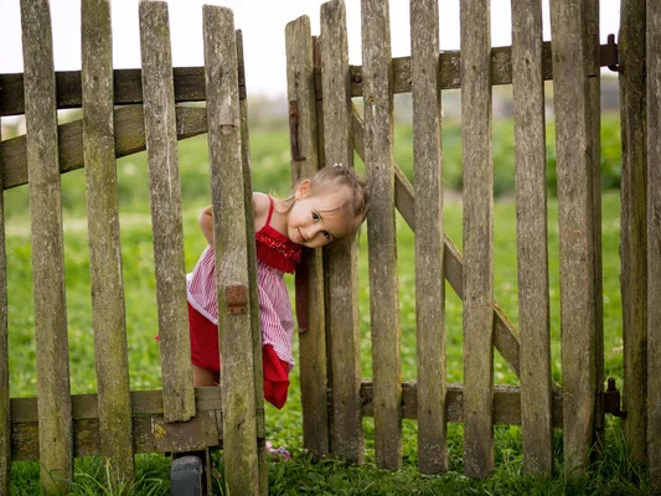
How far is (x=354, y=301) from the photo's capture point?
3.88 metres

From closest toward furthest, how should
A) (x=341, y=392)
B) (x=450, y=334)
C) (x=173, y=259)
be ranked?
(x=173, y=259) < (x=341, y=392) < (x=450, y=334)

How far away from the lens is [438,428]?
3.73 metres

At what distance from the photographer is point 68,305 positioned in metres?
7.68

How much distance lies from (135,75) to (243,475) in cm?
173

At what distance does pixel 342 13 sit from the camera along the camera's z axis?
3671 millimetres

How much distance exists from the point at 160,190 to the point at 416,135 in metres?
1.19

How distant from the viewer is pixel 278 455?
13.2ft

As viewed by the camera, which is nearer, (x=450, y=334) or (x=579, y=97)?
(x=579, y=97)

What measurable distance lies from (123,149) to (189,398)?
106 cm

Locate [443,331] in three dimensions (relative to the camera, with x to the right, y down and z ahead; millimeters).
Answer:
(525, 390, 3662)

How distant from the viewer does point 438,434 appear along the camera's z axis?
12.2 feet

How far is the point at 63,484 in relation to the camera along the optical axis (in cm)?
326

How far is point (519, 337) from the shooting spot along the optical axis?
3558 millimetres

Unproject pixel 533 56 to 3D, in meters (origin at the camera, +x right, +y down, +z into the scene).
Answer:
(0.86, -0.81, 3.35)

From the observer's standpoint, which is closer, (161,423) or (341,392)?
(161,423)

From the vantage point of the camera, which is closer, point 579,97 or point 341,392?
point 579,97

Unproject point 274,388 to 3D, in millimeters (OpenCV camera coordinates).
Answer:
(-260, 655, 3647)

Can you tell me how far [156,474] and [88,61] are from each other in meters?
1.87

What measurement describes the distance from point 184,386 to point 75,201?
39.9ft

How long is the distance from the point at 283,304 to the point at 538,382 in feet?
4.07

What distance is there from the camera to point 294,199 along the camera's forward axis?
3.71 metres

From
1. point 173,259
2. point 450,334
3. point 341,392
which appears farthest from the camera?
point 450,334
